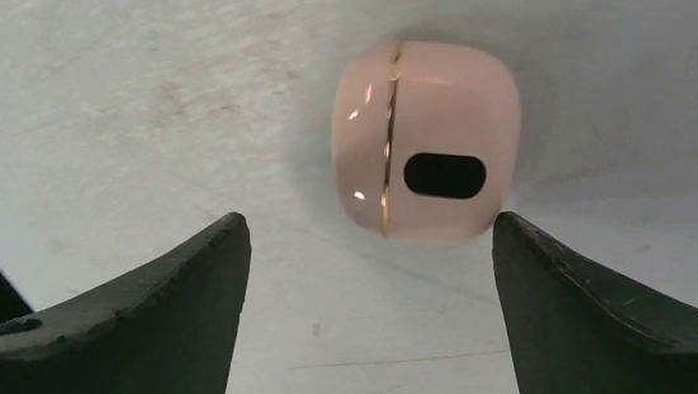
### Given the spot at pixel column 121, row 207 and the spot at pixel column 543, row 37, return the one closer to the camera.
the spot at pixel column 543, row 37

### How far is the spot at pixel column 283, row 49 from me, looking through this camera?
0.142 m

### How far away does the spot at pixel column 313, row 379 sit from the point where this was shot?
0.218 m

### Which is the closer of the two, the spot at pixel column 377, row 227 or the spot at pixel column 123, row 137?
the spot at pixel column 377, row 227

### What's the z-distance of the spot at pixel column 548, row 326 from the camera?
0.101 m

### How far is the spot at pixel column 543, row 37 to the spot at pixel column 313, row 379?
0.154 m

